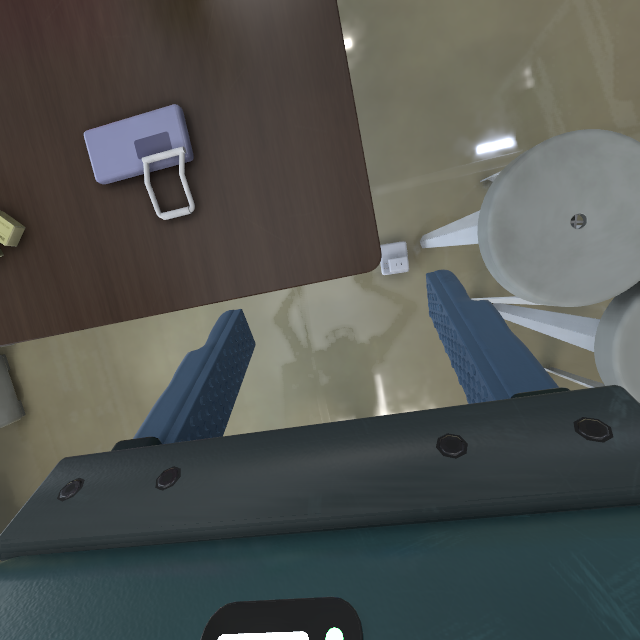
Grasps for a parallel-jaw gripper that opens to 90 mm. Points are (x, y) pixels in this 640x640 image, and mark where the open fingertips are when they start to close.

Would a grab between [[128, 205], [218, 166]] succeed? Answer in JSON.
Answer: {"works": true}

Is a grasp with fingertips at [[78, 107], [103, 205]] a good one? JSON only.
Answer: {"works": false, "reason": "slips"}

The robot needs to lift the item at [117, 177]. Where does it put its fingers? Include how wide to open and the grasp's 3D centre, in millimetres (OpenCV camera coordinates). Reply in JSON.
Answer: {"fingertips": [[119, 114], [141, 202]], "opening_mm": 72, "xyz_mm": [-159, -136, 293]}

